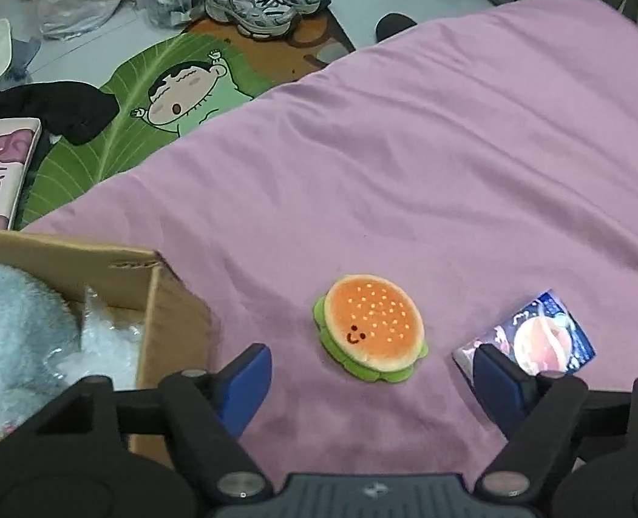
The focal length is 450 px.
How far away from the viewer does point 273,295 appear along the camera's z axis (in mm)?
265

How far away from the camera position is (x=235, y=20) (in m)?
0.960

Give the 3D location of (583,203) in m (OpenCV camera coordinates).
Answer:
(0.185, -0.039, 0.279)

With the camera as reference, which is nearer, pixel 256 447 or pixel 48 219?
pixel 256 447

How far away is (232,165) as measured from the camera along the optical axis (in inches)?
11.58

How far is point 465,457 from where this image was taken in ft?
0.748

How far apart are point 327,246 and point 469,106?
6.14 inches

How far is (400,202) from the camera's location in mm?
285

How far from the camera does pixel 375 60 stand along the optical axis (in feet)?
1.100

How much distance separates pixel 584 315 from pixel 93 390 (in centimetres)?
27.7

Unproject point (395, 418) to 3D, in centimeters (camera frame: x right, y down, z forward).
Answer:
(4.1, 8.9, 23.8)

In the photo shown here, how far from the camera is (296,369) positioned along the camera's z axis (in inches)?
9.82

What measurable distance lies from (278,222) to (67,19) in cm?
107.6

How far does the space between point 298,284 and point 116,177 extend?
15.6cm

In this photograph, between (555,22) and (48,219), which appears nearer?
(48,219)

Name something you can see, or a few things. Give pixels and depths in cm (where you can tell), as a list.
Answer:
- blue planet-print pack (546, 336): 23.1 cm
- clear plastic bag (109, 343)

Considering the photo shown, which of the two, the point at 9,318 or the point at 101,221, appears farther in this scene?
the point at 101,221

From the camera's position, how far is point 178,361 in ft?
0.646
